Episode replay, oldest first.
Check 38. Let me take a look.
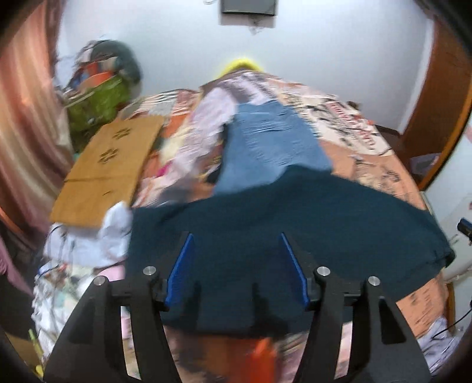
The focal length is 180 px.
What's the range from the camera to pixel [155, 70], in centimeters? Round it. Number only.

116

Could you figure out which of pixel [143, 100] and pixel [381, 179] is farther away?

pixel [143, 100]

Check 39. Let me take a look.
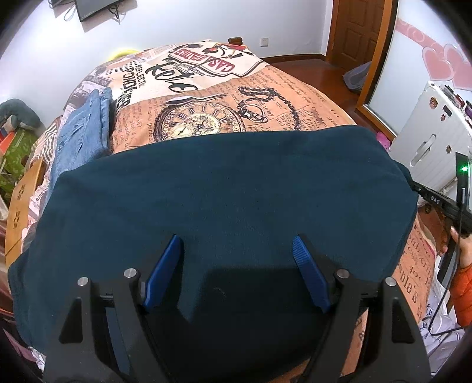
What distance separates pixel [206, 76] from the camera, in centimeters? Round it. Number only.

35

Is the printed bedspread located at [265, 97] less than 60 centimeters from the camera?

Yes.

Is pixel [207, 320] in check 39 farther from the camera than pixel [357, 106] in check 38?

No.

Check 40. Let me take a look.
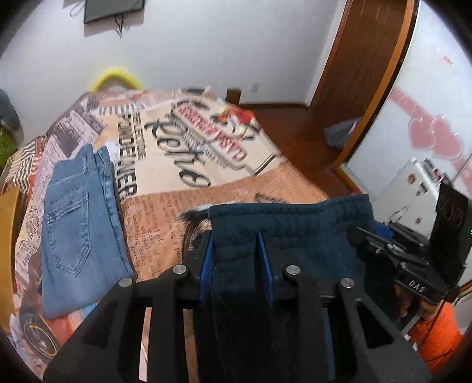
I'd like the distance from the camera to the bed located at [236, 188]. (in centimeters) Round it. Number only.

35

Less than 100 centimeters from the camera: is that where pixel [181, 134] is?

Yes.

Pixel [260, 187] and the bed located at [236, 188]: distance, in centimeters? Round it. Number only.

5

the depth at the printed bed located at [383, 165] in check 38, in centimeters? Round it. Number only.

42

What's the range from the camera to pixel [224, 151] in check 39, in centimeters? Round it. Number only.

17

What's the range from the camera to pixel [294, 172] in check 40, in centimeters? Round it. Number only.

40

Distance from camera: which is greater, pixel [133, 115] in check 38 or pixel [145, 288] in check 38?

pixel [133, 115] in check 38

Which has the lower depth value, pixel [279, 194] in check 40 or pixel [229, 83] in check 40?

pixel [279, 194] in check 40

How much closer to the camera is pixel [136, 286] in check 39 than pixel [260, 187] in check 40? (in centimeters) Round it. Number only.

30

